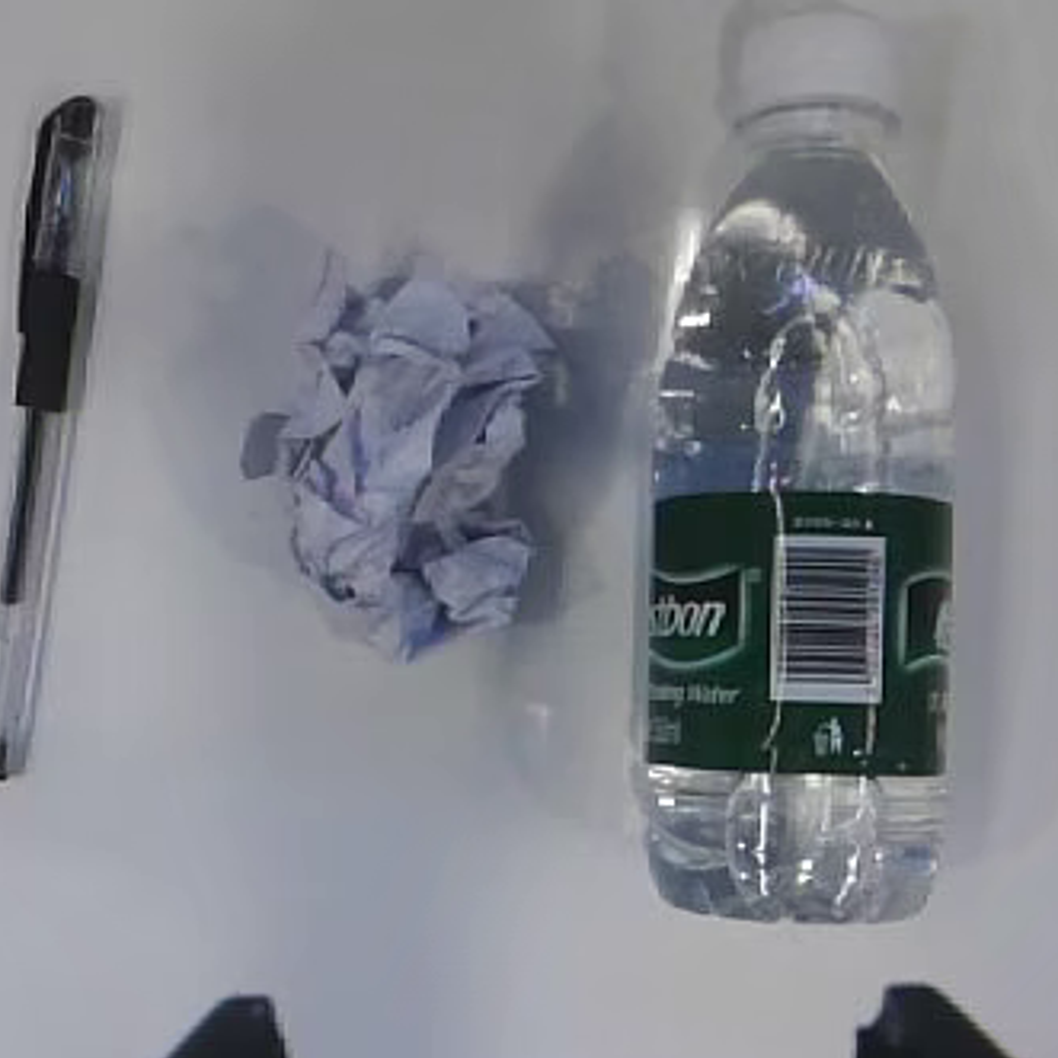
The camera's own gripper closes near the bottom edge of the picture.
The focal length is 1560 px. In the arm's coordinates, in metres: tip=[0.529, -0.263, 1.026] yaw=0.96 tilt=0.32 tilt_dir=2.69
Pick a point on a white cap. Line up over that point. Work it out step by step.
White cap: pixel (816, 55)
Going straight down, the gripper lands at: (598, 704)
Offset right in the image ≈ 0.042 m
Offset up in the image ≈ 0.130 m
Image right, in the arm's axes = (cos(yaw), sin(yaw)) = (cos(0.96), sin(0.96)) = (0.574, 0.819)
Image up, in the arm's axes = (-sin(yaw), cos(yaw)) = (-0.819, 0.574)
Move = offset right × image right + offset up × image up = 0.042 × (0.574, 0.819) + 0.130 × (-0.819, 0.574) = (-0.082, 0.109) m
New position = tip + move = (0.529, -0.263) + (-0.082, 0.109) = (0.447, -0.154) m
Length of the move = √((-0.082)² + 0.109²) = 0.136 m
Lined up already (within 0.02 m)? 0.136 ≥ 0.02, so no
